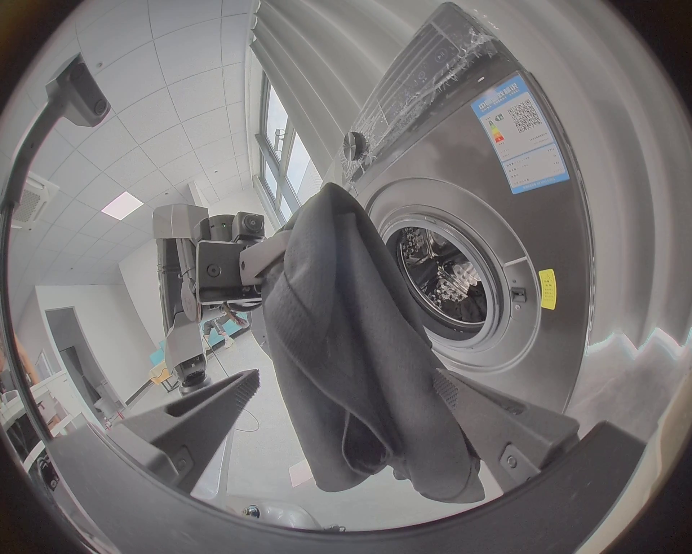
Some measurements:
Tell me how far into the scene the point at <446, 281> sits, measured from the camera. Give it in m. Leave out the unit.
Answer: 0.675
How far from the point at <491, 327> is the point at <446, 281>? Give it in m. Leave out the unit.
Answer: 0.431
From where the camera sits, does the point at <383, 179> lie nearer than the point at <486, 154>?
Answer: no
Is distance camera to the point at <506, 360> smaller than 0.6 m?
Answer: yes
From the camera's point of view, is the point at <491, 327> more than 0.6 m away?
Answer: no
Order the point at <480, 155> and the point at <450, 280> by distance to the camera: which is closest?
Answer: point at <480, 155>
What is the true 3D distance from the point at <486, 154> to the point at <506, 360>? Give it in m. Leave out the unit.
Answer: 0.335
